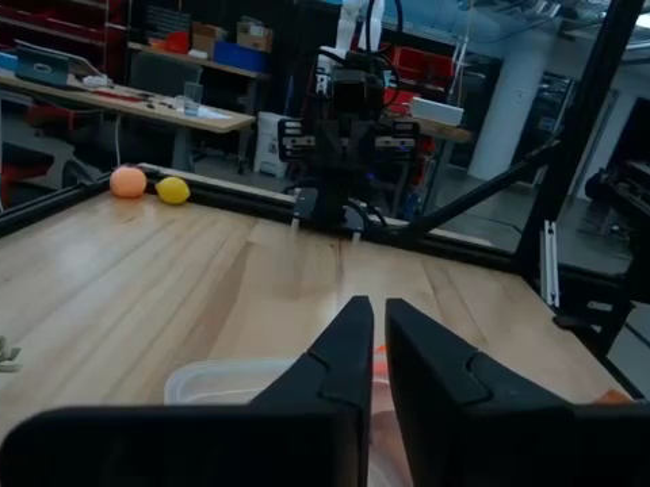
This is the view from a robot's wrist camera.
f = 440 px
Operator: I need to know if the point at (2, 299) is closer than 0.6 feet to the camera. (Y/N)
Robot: N
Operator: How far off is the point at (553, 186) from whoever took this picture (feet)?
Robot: I'd estimate 2.3 feet.
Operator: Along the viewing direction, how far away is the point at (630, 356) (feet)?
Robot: It's roughly 7.8 feet from the lens.
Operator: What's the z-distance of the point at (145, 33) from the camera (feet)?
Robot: 14.3 feet from the camera.
